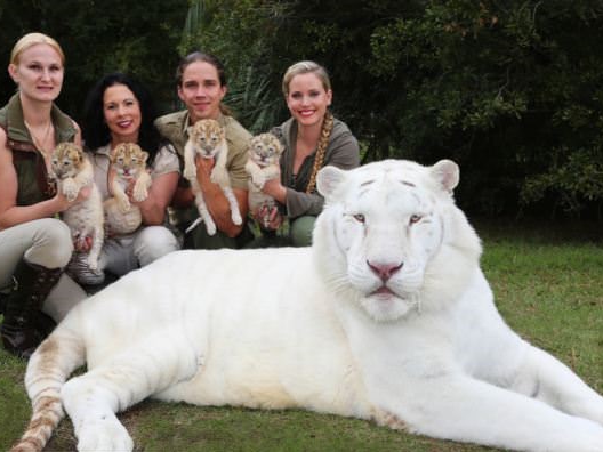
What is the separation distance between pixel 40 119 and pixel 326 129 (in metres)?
1.77

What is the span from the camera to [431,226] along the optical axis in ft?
11.1

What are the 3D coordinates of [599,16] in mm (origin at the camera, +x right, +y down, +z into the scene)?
(2794, -1968, 7877)

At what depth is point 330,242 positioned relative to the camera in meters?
3.59

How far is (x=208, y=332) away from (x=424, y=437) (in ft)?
3.69

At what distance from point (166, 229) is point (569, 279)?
140 inches

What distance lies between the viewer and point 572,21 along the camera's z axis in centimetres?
821

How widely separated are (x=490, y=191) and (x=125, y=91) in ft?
19.6

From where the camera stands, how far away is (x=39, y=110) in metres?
4.71

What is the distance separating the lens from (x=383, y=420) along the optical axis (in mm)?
3484

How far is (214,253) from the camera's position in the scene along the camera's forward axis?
4.31 m

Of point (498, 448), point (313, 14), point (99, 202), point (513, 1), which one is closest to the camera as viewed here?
point (498, 448)

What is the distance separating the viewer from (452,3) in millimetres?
7859

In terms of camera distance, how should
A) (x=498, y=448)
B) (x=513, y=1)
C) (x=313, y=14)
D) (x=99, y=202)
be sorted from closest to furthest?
(x=498, y=448) < (x=99, y=202) < (x=513, y=1) < (x=313, y=14)

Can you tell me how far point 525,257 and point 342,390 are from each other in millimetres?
4479

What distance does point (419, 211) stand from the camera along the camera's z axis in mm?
3368

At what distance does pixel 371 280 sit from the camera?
3267 mm

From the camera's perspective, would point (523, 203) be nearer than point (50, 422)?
No

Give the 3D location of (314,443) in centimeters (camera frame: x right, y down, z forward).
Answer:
(5, 90, 345)

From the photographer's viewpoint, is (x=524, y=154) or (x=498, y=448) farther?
(x=524, y=154)

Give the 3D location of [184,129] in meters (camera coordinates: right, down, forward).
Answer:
(-0.75, -0.62, 5.35)

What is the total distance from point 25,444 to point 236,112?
7257 millimetres

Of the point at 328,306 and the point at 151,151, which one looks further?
the point at 151,151
